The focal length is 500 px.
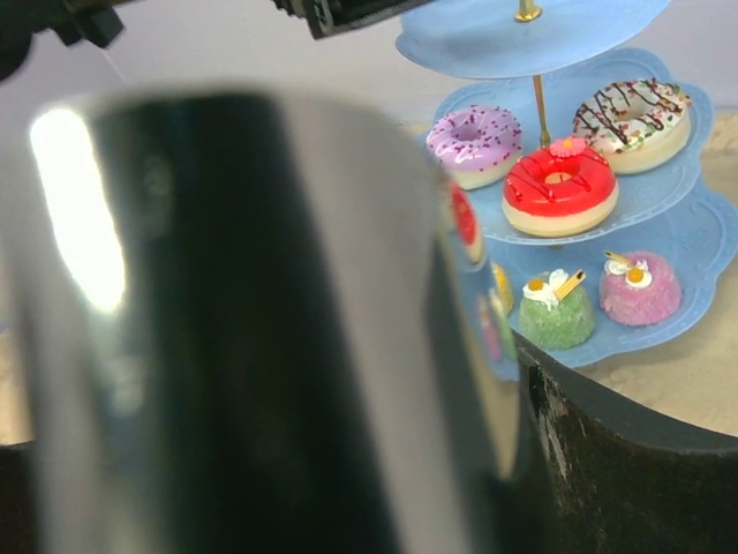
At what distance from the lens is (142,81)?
78.9 centimetres

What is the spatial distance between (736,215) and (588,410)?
0.379m

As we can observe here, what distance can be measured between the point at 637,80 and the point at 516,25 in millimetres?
122

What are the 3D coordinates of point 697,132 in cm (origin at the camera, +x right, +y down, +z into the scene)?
(20.4, -9.0, 29.9)

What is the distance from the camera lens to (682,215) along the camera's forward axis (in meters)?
0.389

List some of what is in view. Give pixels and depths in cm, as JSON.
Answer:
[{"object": "green cupcake", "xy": [558, 309], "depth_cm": 34.8}, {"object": "chocolate-drizzled doughnut", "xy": [633, 112], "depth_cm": 30.8}, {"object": "purple sprinkled doughnut", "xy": [474, 132], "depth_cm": 34.7}, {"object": "pink cupcake", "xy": [639, 290], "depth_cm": 33.3}, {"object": "red glazed doughnut", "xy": [559, 185], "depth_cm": 28.7}]

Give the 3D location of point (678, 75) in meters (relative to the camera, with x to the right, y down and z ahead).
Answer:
(0.305, -0.198, 0.475)

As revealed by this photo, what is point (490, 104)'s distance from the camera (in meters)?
0.390

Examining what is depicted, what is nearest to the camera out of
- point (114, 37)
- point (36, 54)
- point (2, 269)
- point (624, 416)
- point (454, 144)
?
point (624, 416)

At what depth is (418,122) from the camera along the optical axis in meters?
0.628

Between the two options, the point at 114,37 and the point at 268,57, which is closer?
the point at 114,37

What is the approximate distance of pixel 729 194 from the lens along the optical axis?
396 millimetres

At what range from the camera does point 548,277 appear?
0.363 meters

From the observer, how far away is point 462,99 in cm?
40.6

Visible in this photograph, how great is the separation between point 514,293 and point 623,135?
0.483 feet

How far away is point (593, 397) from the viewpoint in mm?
87

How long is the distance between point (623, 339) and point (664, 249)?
95mm

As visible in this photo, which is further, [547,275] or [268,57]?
[268,57]
